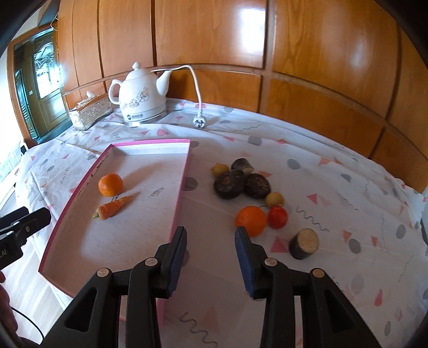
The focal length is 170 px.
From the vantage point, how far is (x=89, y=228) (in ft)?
0.63

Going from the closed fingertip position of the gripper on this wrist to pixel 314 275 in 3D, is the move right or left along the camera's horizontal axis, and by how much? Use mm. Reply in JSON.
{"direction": "right", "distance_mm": 52}

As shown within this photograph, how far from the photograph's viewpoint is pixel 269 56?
0.31 metres

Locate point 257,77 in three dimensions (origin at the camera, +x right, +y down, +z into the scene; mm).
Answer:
(128, -296, 361)

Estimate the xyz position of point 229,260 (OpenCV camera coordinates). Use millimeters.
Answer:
(23, 87, 180)

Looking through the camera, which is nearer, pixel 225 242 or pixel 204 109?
pixel 225 242

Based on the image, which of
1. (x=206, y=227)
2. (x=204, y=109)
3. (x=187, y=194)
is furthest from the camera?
(x=204, y=109)

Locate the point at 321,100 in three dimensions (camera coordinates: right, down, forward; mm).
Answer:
(293, -228, 316)

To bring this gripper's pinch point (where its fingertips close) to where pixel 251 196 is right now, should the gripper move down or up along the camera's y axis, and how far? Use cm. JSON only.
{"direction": "up", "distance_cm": 2.2}

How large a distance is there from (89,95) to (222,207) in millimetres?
693

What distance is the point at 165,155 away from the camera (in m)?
0.32

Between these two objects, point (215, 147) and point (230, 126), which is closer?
point (215, 147)

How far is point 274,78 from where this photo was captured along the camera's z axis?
0.34m

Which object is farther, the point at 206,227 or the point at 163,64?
the point at 163,64

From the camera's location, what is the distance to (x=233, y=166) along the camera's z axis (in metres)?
0.27

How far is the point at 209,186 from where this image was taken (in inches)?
10.41

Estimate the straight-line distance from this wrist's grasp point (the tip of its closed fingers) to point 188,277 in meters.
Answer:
0.08

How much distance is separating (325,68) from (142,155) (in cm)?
48.9

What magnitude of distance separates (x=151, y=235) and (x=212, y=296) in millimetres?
106

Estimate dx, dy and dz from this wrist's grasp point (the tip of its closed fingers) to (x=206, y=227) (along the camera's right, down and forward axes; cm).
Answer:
(-0.5, 1.7, 8.2)

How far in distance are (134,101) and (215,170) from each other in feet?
1.08

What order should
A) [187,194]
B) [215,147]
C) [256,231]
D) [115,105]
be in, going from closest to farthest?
[256,231] → [187,194] → [215,147] → [115,105]

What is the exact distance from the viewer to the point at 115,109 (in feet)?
1.89

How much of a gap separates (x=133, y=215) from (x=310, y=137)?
0.45 m

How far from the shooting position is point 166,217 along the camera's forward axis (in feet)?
0.71

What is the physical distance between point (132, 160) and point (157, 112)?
22.0 cm

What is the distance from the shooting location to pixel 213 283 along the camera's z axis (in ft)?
0.52
